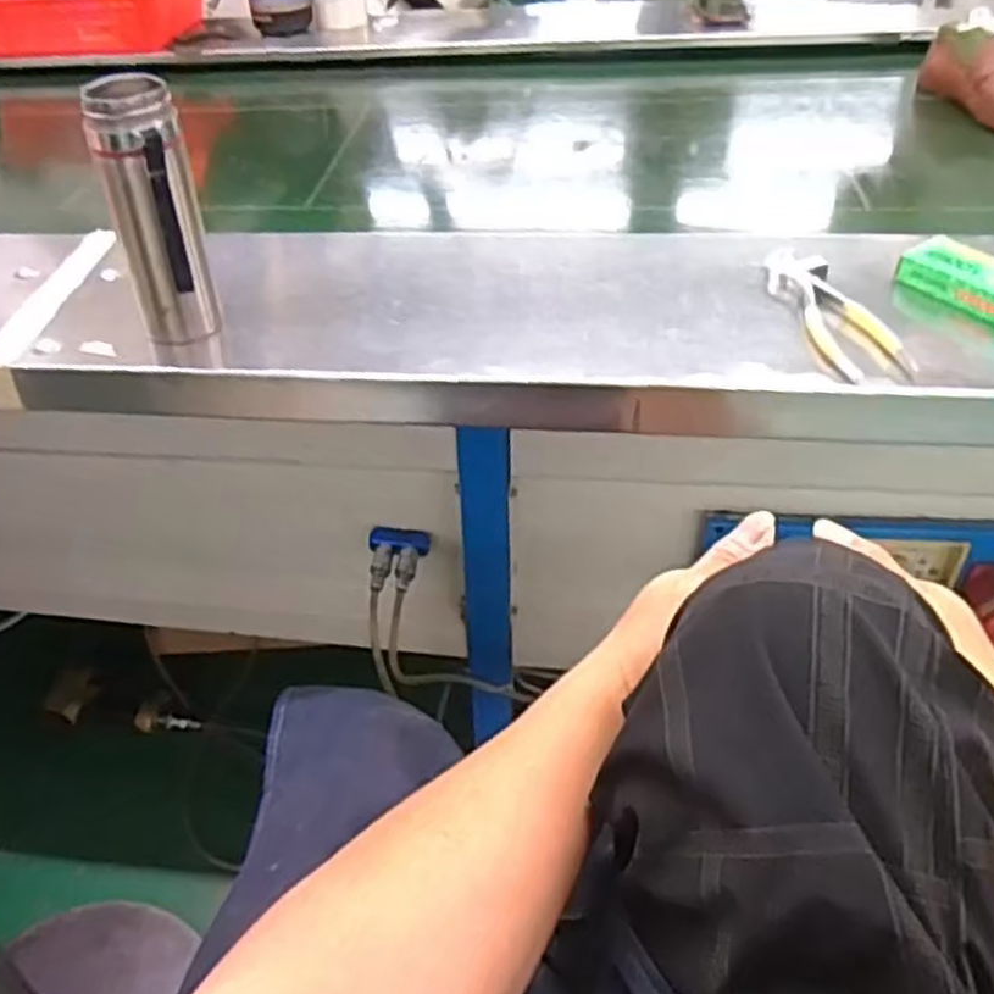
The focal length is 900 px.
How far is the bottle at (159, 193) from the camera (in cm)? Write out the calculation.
Edge pixels: (118, 74), (188, 345)
Actual size ≈ 22.3 cm
Size in pixels = sqrt((188 - 118)^2 + (345 - 74)^2) = 280 px
Distance = focal length * actual size / size in pixels = 900 * 22.3 / 280 = 71.7 cm
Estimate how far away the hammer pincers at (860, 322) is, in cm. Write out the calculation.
Edge pixels: (783, 250), (909, 379)
Actual size ≈ 14.5 cm
Size in pixels = sqrt((909 - 783)^2 + (379 - 250)^2) = 180 px
Distance = focal length * actual size / size in pixels = 900 * 14.5 / 180 = 72.5 cm
